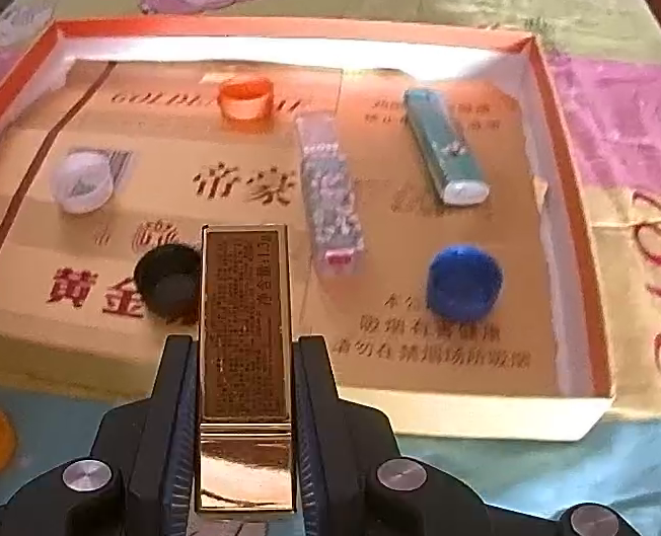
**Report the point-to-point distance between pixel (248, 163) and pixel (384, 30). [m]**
0.12m

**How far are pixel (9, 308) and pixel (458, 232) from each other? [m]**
0.20m

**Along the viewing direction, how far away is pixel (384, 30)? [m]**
0.34m

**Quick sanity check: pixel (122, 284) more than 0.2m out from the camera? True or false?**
true

